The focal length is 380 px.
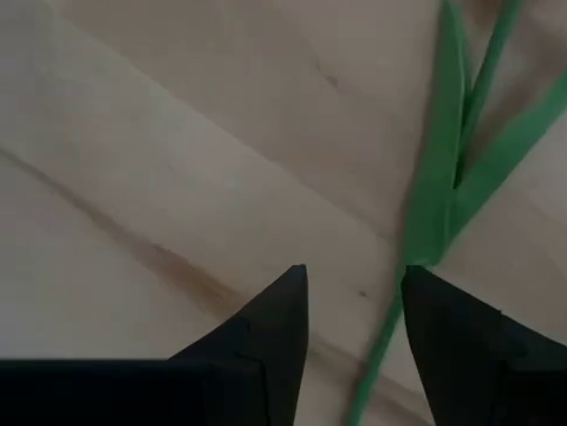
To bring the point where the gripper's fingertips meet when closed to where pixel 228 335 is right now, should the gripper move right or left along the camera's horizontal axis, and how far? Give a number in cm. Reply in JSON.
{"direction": "left", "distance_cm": 3.1}

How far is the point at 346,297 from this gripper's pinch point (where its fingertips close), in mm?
20

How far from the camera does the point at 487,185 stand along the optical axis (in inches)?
4.64

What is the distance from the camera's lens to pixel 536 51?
0.114 m

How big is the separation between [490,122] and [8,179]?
157 millimetres

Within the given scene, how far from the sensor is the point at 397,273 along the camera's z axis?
12.4 cm

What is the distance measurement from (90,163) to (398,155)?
9.9 cm

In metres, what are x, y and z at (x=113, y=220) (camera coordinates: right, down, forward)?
(-0.055, 0.003, 0.130)

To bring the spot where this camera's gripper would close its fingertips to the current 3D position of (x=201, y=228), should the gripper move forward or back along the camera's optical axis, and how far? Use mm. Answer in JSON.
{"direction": "forward", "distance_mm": 21}

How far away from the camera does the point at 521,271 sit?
0.120 m

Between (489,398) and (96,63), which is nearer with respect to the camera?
(489,398)

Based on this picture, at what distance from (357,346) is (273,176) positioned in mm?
63

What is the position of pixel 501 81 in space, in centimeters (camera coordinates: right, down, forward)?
(7.0, -4.2, 11.6)

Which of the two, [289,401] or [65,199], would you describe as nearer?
[289,401]

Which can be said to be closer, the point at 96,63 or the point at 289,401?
the point at 289,401

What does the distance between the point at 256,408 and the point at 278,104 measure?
9.3cm

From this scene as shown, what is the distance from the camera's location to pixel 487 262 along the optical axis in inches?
4.75

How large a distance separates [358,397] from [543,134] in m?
0.106

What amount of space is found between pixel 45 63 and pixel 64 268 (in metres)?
0.066

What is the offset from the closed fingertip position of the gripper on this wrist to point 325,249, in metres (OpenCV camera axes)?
(-0.008, -0.007, 0.018)

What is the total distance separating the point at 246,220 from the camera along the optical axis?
12.7cm

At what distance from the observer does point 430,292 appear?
0.269 ft

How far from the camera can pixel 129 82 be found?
0.416 ft

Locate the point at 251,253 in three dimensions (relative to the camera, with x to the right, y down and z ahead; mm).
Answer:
(-10, 13, 127)

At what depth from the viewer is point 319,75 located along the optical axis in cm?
12.1
